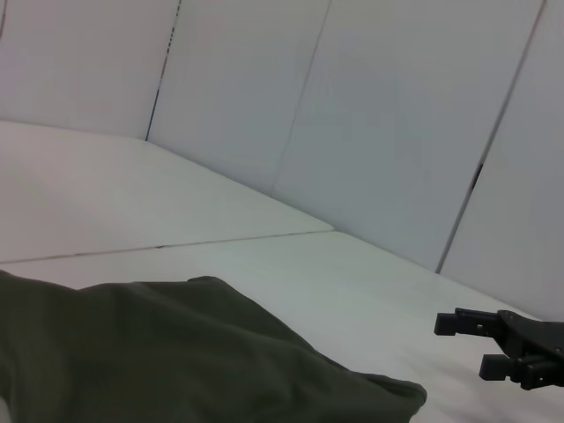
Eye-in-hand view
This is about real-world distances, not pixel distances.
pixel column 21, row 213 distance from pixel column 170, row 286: 20.8 cm
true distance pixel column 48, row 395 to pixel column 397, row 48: 78.4 cm
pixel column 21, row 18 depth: 92.0 cm
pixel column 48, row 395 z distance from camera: 32.1 cm
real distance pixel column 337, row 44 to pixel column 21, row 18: 54.5 cm
